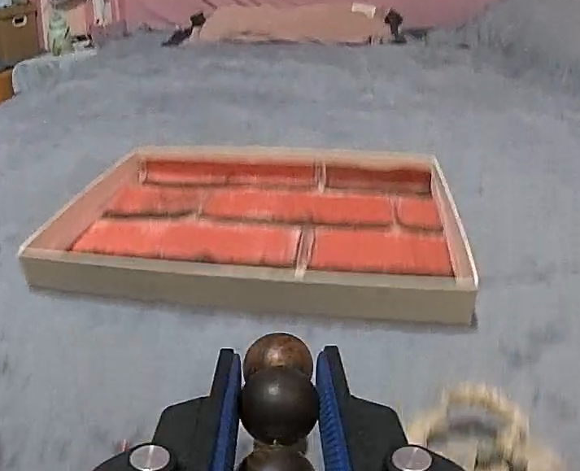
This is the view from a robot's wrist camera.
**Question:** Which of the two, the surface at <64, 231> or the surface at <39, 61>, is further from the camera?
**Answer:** surface at <39, 61>

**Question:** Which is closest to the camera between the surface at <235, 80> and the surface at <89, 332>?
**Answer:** surface at <89, 332>

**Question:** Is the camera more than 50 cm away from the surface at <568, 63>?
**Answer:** yes

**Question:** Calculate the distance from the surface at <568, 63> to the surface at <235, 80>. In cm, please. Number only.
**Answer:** 71.8

